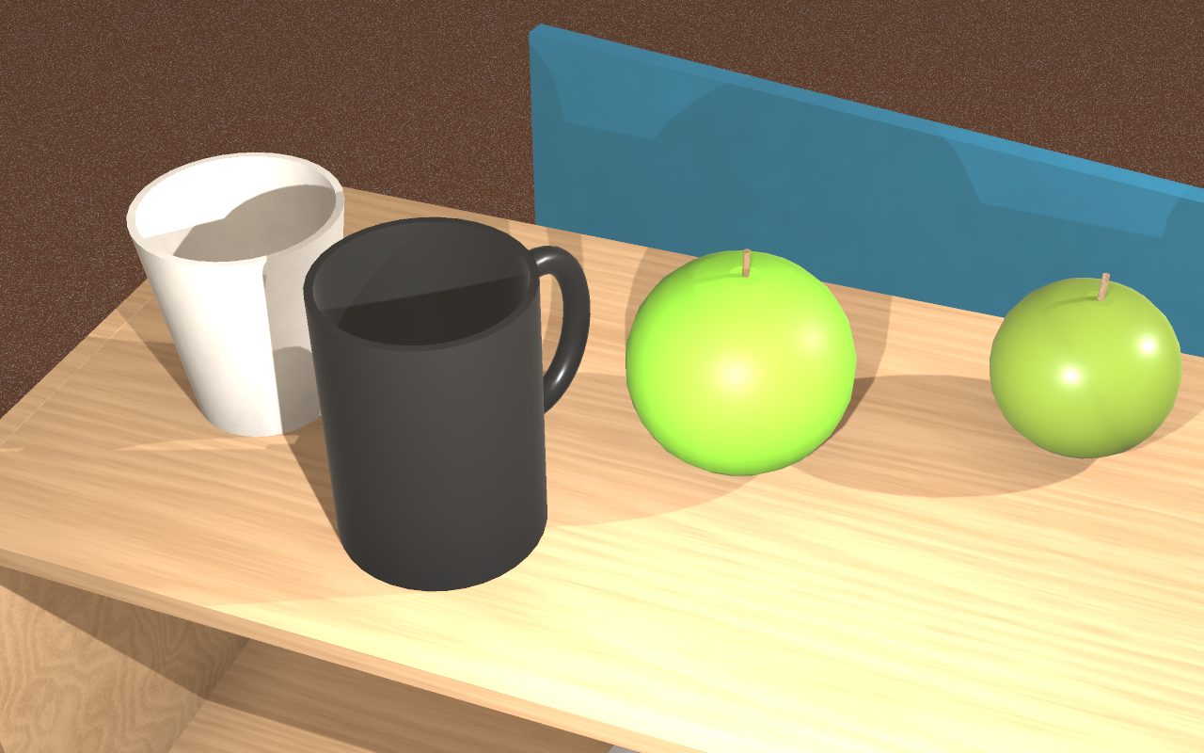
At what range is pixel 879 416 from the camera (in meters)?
0.598

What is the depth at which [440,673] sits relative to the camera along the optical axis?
497mm

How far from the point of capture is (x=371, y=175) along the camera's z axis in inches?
126.55

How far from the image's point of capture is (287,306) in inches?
21.62

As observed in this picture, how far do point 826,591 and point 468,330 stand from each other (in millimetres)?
153

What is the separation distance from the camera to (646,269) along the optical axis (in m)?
0.677

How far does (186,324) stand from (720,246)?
849mm

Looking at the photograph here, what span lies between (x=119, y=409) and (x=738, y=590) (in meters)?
0.253

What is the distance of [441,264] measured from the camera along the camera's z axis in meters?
0.530

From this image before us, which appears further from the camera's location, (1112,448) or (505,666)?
(1112,448)

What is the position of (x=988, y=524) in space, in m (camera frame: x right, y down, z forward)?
(0.137, 0.053, 0.551)

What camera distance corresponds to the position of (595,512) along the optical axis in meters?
0.556

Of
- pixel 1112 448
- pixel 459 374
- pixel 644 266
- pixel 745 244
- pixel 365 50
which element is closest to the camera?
pixel 459 374

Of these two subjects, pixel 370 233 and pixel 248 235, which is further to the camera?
pixel 248 235

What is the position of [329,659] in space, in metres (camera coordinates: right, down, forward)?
(-0.090, 0.093, 0.513)

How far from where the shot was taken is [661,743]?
0.478m

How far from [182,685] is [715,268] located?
376 mm
